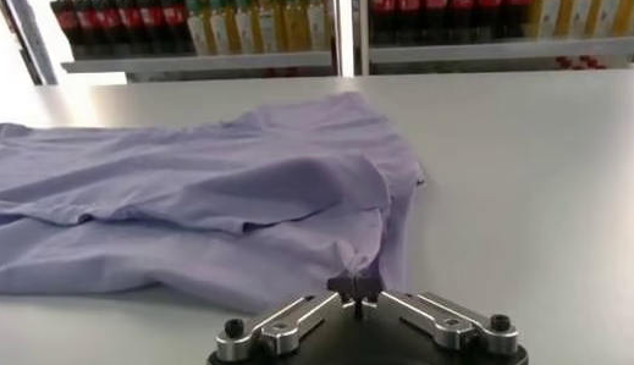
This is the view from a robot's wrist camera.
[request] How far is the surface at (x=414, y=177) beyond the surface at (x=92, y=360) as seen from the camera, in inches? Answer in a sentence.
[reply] The surface at (x=414, y=177) is farther by 5.0 in.
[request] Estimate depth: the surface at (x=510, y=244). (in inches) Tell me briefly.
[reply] Approximately 11.6 in.
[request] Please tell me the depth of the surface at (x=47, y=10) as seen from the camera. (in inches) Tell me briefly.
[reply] 78.8 in or so.
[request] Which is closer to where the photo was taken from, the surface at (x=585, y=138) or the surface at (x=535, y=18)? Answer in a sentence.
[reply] The surface at (x=585, y=138) is the nearer one.
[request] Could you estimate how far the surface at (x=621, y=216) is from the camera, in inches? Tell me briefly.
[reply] Close to 12.2 in.
